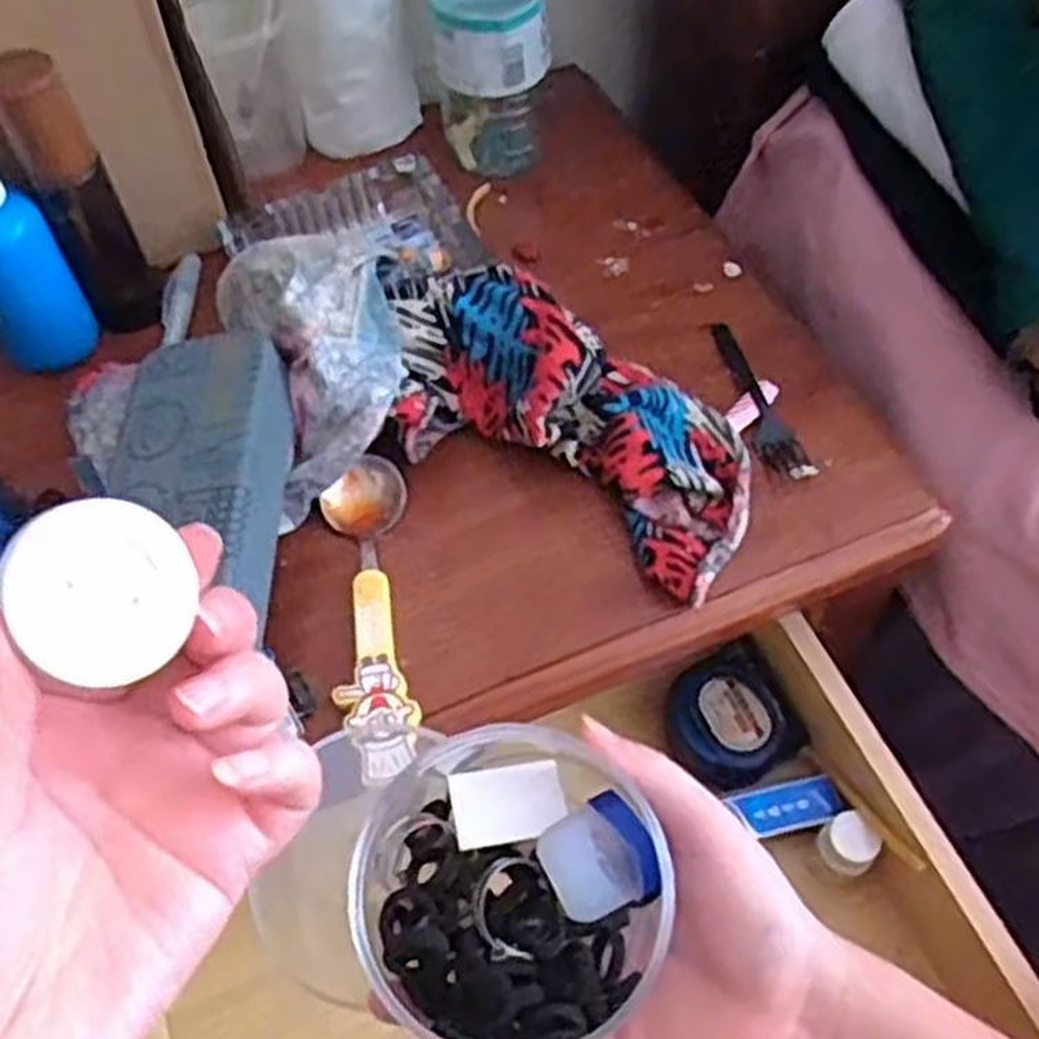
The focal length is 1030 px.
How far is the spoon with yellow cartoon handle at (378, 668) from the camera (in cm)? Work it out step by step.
Edge pixels: (363, 454), (384, 782)
True span ≈ 14.1 cm
Span in the image = √((384 - 363)² + (782 - 454)²) = 329 px
Distance from the camera = focal length · true span / span in the image = 1030 · 14.1 / 329 = 44.1 cm
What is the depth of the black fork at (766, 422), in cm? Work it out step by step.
Edge pixels: (710, 325), (807, 479)
True span ≈ 8.9 cm
Span in the image = √((807 - 710)² + (479 - 325)²) = 182 px
Distance from the camera = focal length · true span / span in the image = 1030 · 8.9 / 182 = 50.4 cm
